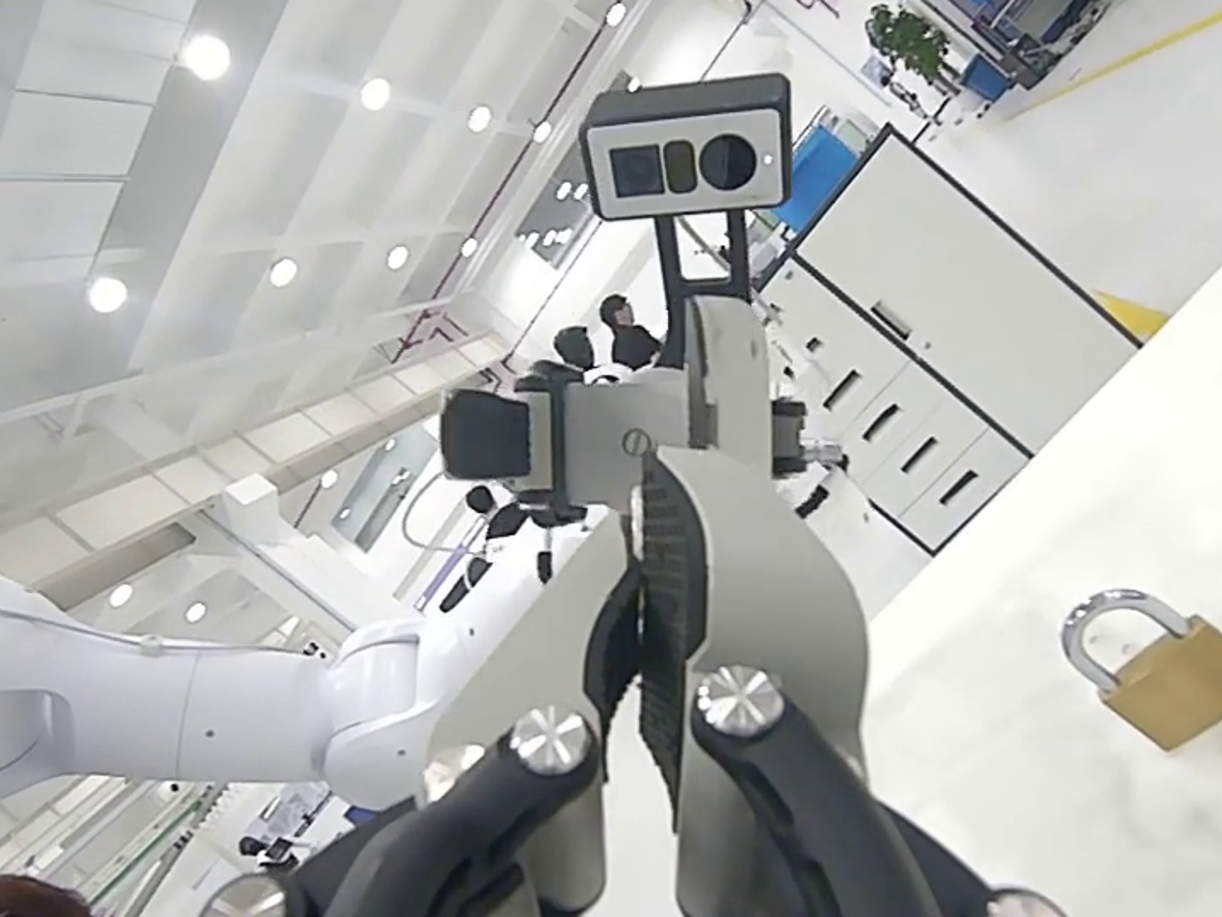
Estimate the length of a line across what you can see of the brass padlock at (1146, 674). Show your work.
Real size ≈ 4.1 cm
Edge pixels: (1117, 713), (1190, 619)
Size in pixels = √((1190 − 1117)² + (713 − 619)²) = 119 px
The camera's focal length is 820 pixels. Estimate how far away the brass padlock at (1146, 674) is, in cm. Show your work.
Depth = focal length × real size / size in pixels = 820 × 4.1 / 119 = 28.3 cm
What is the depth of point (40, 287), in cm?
379.6
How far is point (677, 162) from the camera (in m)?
0.257
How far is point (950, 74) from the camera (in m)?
5.792
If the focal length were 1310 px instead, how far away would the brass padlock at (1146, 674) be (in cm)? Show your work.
Depth = focal length × real size / size in pixels = 1310 × 4.1 / 119 = 45.1 cm
